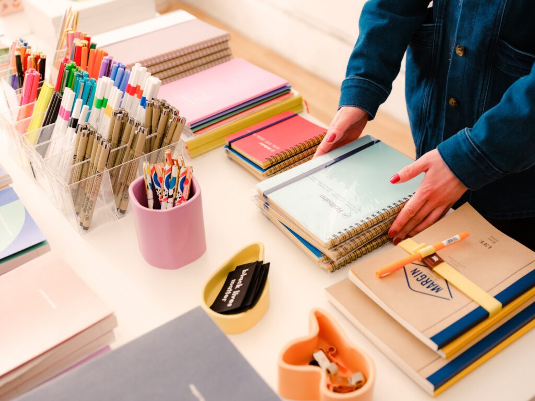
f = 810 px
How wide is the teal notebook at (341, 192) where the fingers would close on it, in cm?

11.6 centimetres.

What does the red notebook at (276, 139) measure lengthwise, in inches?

5.8 inches.

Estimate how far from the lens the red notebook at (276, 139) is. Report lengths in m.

1.225 metres.

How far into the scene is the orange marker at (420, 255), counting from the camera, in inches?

38.7 inches.

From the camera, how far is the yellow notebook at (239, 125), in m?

1.291 metres.

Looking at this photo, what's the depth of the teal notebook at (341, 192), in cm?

107.7 centimetres.

